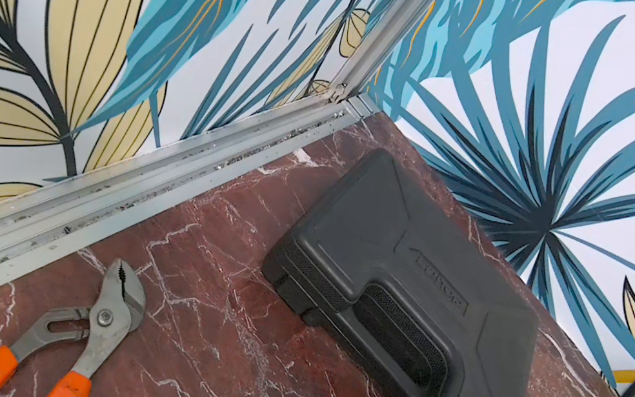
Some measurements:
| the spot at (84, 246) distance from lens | 28.8 centimetres |
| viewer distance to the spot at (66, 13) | 24.4 centimetres |
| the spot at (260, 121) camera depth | 56.3 centimetres |
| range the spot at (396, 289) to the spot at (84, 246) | 24.5 centimetres |
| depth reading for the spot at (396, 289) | 36.3 centimetres |
